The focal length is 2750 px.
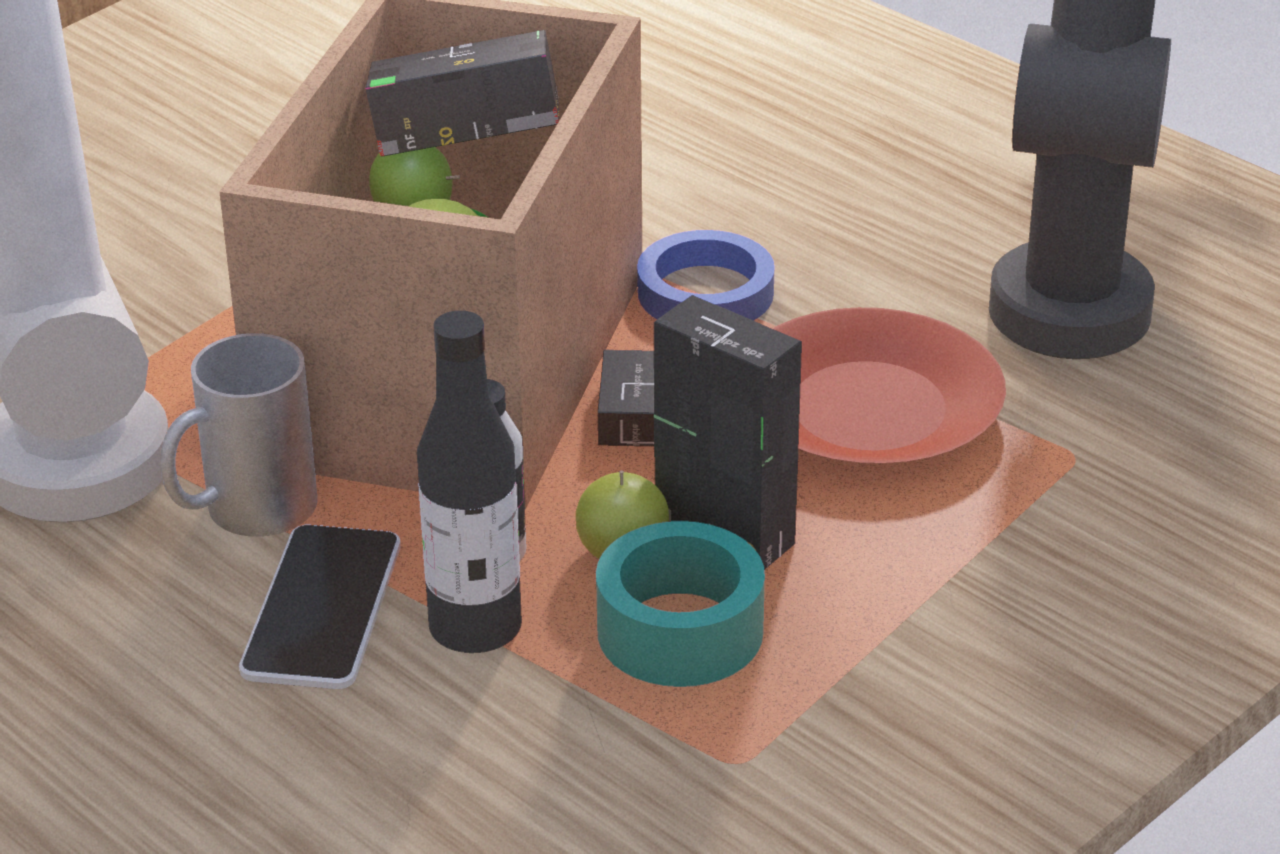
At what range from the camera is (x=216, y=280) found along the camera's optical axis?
2096mm

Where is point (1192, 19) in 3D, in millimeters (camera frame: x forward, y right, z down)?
(4120, 828, -610)

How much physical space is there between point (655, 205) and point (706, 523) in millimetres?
438

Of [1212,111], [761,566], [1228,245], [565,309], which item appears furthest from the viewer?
[1212,111]

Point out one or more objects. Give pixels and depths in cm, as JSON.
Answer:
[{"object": "bottle", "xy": [468, 499], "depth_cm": 167.0}, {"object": "mug", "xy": [248, 436], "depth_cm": 179.2}]

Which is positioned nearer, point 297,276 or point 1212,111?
point 297,276

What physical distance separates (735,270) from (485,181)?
7.97 inches

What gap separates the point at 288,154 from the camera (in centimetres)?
185.0

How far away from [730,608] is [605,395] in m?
0.27

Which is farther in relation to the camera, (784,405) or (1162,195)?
(1162,195)

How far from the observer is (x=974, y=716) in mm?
1692

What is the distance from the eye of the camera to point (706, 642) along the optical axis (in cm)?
169.7

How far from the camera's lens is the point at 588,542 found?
5.879 ft

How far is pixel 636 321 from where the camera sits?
2046 mm

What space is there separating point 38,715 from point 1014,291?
0.77 m

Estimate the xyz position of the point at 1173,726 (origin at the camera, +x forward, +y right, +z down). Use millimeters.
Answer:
(1683, 326, 183)

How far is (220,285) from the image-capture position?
2.09 meters

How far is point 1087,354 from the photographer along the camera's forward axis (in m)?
2.00
